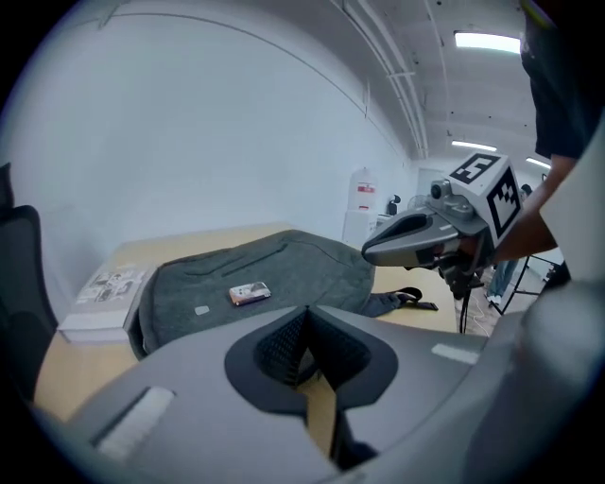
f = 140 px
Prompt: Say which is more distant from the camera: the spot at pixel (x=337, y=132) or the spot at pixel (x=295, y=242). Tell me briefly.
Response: The spot at pixel (x=337, y=132) is further away.

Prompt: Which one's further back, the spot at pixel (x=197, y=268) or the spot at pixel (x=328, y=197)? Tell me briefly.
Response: That's the spot at pixel (x=328, y=197).

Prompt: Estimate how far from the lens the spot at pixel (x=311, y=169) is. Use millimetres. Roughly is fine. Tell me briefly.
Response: The depth is 1054 mm.

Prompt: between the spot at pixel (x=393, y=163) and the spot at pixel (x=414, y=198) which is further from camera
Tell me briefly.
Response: The spot at pixel (x=414, y=198) lies farther out.

